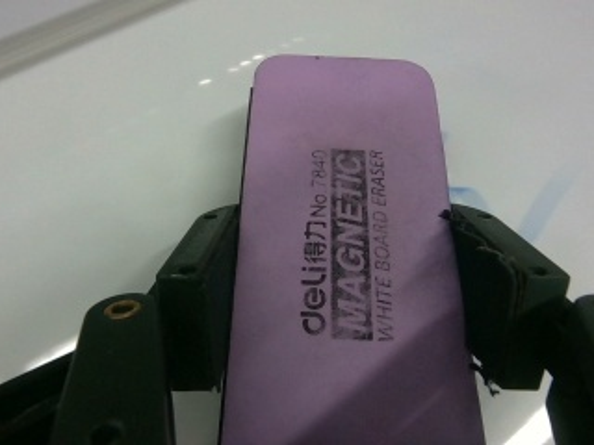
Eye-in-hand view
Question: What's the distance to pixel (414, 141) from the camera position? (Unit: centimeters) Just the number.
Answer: 9.6

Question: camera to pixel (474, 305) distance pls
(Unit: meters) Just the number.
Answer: 0.077

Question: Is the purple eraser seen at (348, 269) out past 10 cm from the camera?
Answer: No

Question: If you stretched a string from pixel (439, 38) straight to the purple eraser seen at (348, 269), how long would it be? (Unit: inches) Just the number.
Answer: 4.8

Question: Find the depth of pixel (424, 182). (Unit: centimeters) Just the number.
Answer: 9.1

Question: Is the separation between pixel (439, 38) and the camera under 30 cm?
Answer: Yes

